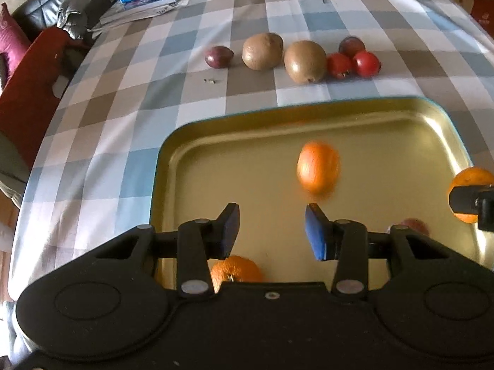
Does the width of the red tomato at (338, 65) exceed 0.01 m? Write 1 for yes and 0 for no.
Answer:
1
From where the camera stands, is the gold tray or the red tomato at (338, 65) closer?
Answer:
The gold tray is nearer.
